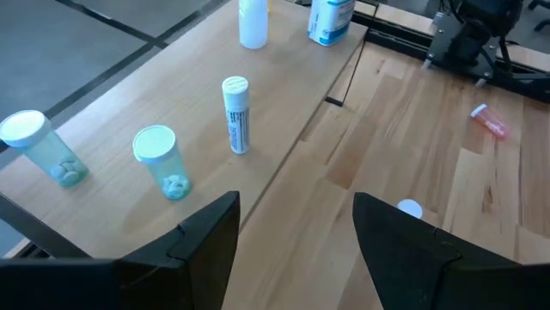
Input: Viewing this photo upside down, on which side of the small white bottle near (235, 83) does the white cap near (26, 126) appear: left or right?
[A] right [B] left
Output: A
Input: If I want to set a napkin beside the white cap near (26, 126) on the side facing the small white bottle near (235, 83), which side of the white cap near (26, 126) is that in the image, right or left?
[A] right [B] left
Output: A
